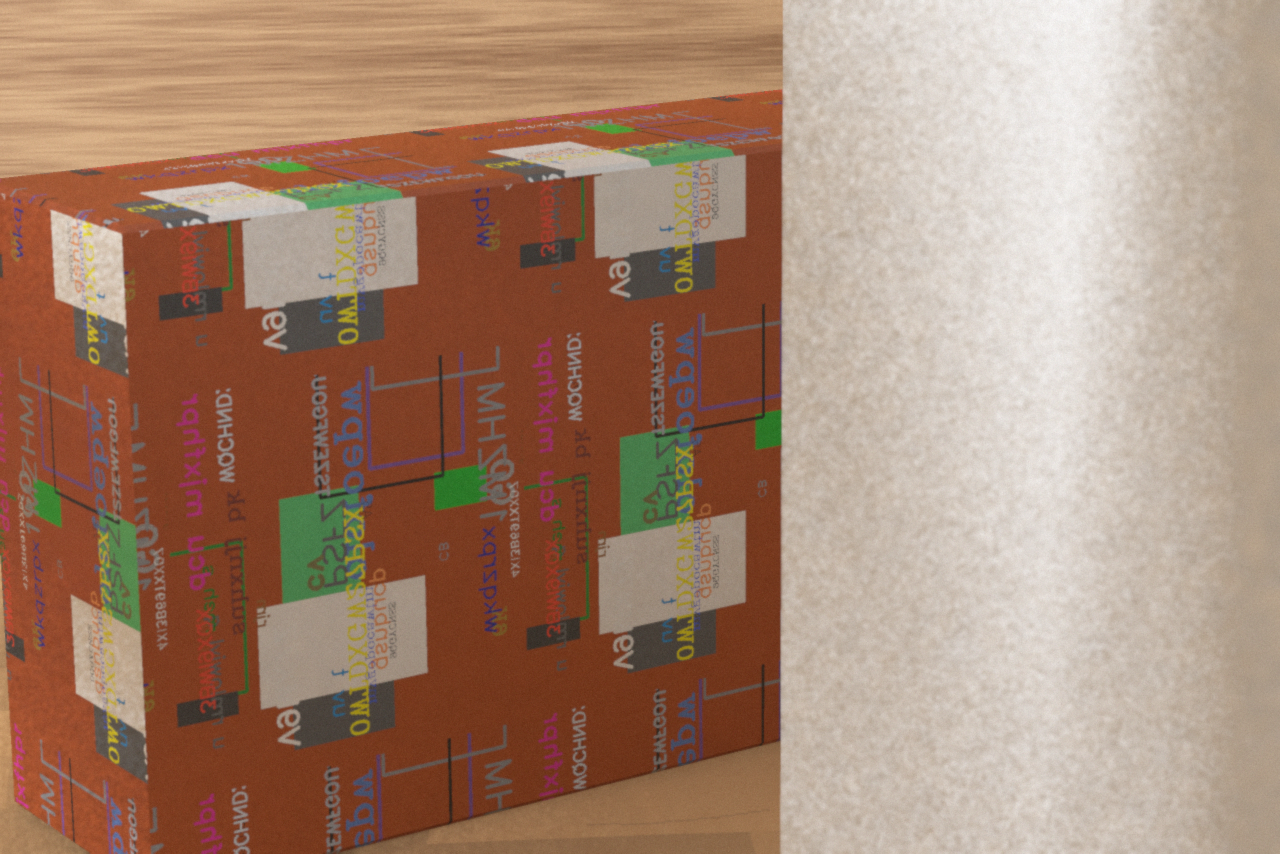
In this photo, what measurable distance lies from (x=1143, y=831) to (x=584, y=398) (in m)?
0.194

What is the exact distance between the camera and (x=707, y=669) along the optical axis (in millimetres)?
454

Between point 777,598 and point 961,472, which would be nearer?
point 961,472

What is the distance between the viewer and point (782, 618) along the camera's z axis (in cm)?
27.6

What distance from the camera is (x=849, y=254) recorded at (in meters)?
0.262

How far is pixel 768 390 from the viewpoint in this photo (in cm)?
45.0

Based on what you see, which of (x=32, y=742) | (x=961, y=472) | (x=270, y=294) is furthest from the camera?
(x=32, y=742)

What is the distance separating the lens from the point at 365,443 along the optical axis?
41.4 cm

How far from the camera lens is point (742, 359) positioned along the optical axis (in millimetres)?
446

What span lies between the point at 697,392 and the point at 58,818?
102 mm

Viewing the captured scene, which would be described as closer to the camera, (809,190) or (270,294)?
(809,190)

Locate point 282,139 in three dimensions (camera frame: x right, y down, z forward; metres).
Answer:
(-0.079, -0.064, 0.728)

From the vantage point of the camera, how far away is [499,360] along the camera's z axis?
423 mm

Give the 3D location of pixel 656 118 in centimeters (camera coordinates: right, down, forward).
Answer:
(0.2, -4.4, 46.5)

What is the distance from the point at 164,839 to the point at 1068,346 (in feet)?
0.643

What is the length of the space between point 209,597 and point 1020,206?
183 millimetres

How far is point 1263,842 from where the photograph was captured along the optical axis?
0.782 ft

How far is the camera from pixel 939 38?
0.250 meters

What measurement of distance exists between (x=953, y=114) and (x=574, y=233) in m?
0.179

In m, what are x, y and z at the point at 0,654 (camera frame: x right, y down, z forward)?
(-0.099, 0.035, 0.506)

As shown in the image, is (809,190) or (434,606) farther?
(434,606)

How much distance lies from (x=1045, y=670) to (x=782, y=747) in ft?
0.109

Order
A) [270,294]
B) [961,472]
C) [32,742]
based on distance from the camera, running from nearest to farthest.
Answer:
[961,472] → [270,294] → [32,742]
